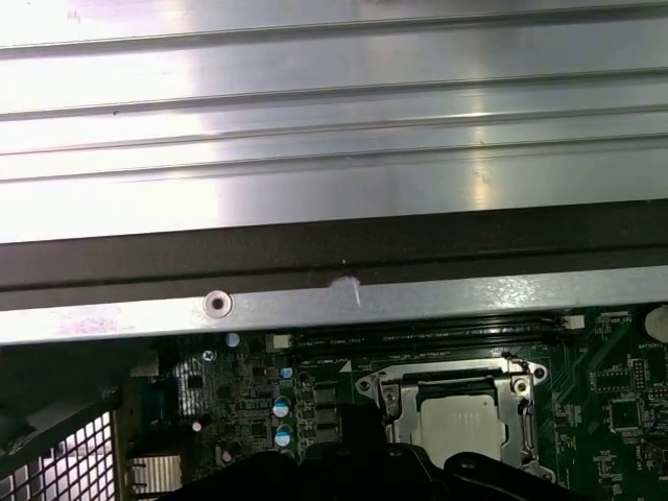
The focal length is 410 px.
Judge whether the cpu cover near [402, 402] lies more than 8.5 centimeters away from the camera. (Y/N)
Y.

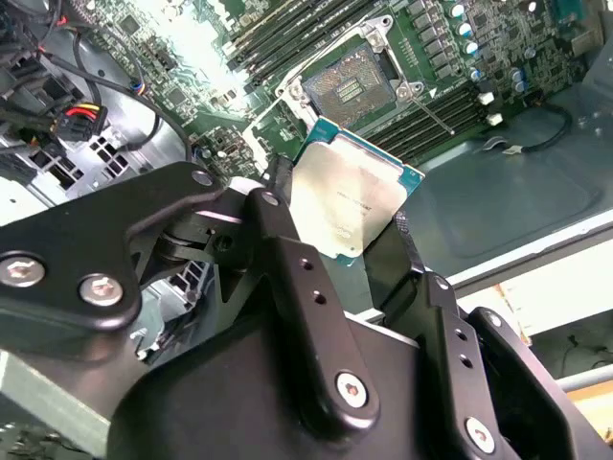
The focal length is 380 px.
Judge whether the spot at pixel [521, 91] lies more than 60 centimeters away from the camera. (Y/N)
N.

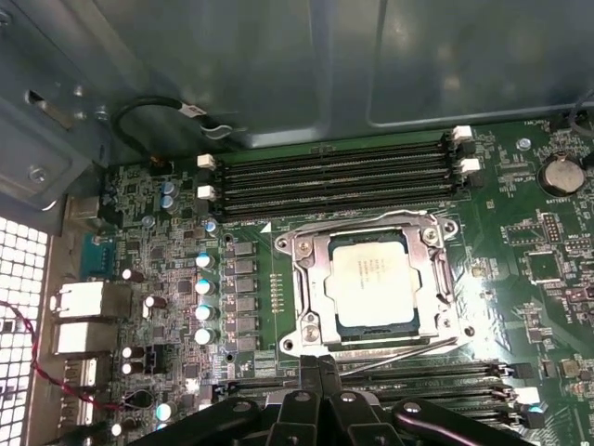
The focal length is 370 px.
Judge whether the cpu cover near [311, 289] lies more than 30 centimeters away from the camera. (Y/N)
N.

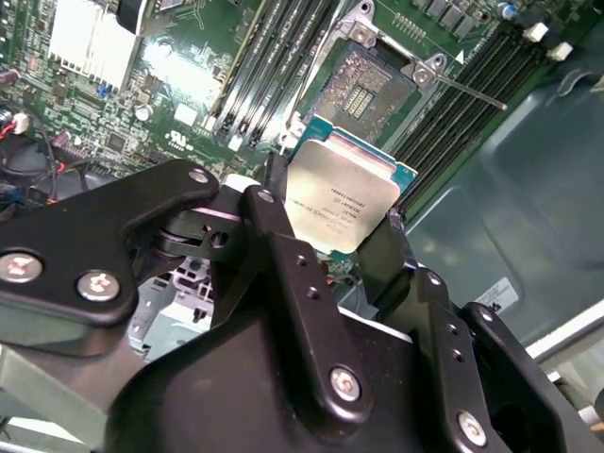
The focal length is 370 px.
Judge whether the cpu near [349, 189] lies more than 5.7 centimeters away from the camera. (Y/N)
Y.

